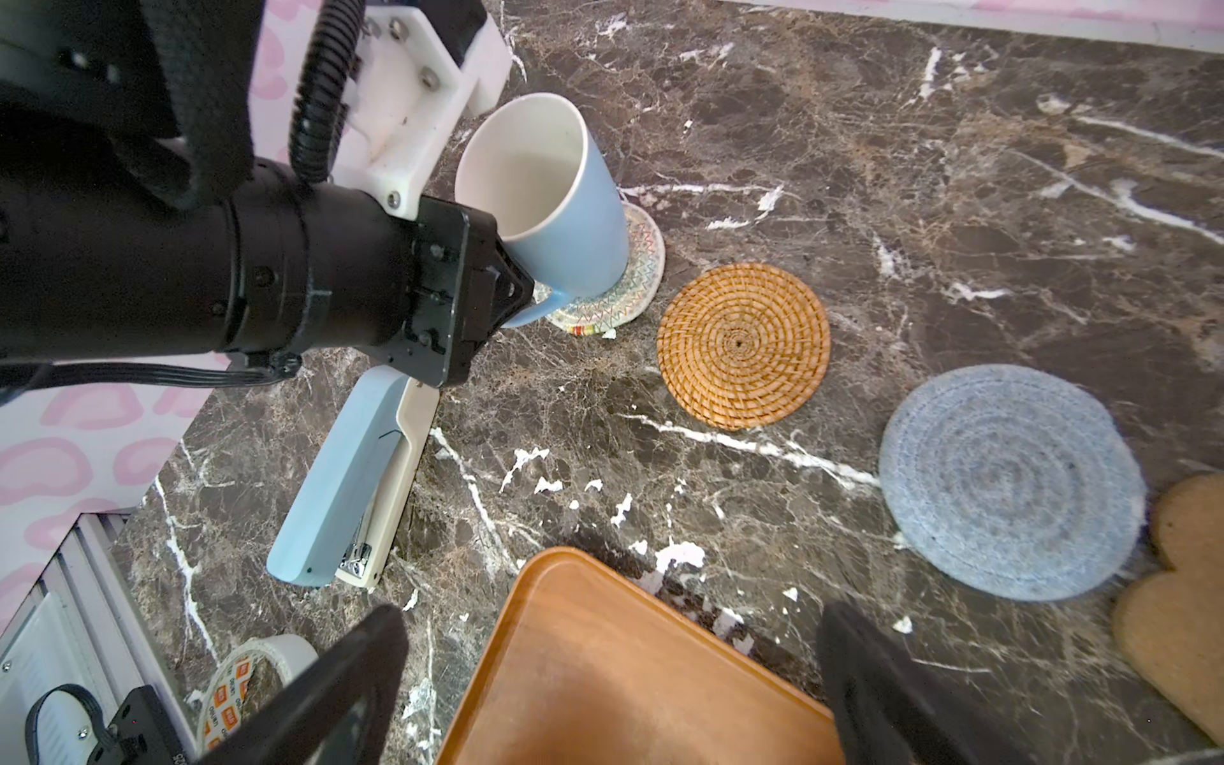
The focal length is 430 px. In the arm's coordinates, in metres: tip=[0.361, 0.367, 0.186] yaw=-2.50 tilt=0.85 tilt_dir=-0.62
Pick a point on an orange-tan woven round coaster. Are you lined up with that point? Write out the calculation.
Orange-tan woven round coaster: pixel (746, 322)
Going straight down, the gripper lands at: (703, 572)
Error right in the image ≈ 0.038 m
Error up in the image ≈ 0.141 m
Image right, in the arm's axes = (cos(yaw), sin(yaw)) = (cos(-2.50), sin(-2.50)) = (-0.801, -0.598)
Image up, in the arm's axes = (-sin(yaw), cos(yaw)) = (0.598, -0.801)
Move = error right × image right + error up × image up = 0.038 × (-0.801, -0.598) + 0.141 × (0.598, -0.801) = (0.054, -0.136) m
New position = tip + move = (0.361, 0.367) + (0.054, -0.136) = (0.415, 0.231) m
Distance to move = √(0.054² + (-0.136)²) = 0.146 m
Lined up (within 0.02 m)? 0.146 ≥ 0.02, so no
